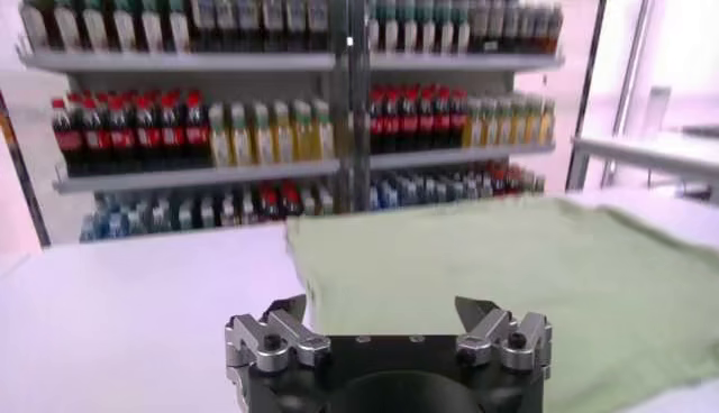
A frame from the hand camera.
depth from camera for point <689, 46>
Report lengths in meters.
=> Roughly 2.48m.
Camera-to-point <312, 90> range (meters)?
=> Roughly 1.55m.
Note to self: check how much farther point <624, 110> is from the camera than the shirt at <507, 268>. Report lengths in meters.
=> Roughly 1.98m.
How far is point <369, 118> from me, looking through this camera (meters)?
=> Roughly 1.26m.
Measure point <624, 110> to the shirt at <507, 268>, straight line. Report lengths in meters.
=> Roughly 2.65m.
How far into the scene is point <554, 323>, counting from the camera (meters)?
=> Roughly 0.39m.
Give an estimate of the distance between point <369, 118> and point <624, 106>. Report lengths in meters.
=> Roughly 2.18m.
